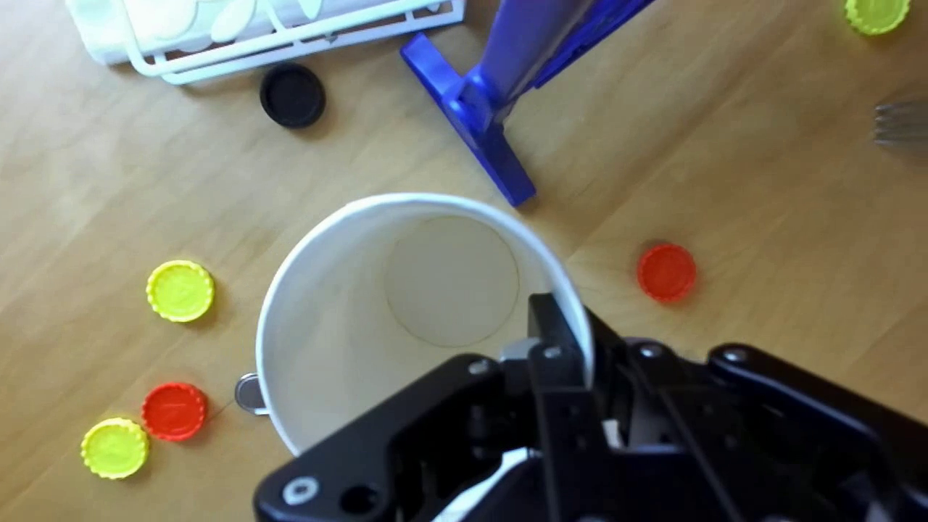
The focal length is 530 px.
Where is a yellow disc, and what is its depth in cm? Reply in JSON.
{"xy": [180, 291], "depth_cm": 27.7}
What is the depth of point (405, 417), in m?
0.103
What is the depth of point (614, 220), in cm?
29.5
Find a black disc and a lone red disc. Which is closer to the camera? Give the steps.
Black disc: pixel (293, 96), depth ≈ 26.9 cm
Lone red disc: pixel (668, 272), depth ≈ 29.7 cm
Comparison: 26.9 < 29.7
Closer to the camera: black disc
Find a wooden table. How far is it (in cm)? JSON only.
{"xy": [94, 203], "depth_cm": 27.4}
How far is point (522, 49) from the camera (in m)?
0.140
